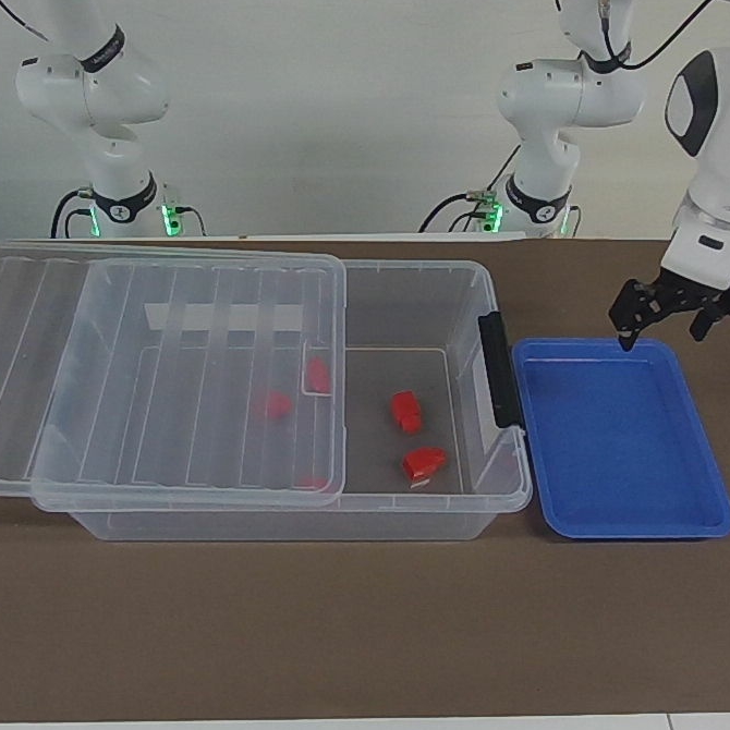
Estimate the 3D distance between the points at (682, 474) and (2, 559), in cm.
95.6
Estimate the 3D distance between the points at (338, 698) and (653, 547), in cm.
46.9
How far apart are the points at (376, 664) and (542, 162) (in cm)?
90.6
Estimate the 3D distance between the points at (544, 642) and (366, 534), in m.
0.260
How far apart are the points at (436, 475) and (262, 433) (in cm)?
29.1
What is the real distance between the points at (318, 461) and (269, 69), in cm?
119.6
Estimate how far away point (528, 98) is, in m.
1.119
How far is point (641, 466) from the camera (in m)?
0.979
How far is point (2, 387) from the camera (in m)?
0.823
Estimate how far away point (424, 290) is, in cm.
118.2
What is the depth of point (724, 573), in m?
0.895
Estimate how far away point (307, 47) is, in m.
1.591
